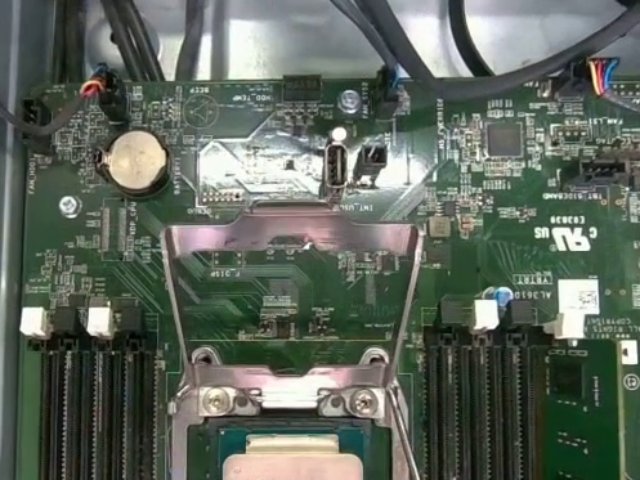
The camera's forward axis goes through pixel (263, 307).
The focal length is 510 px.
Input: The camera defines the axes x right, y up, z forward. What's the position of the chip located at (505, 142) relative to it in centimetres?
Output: (8.1, 5.6, 17.0)
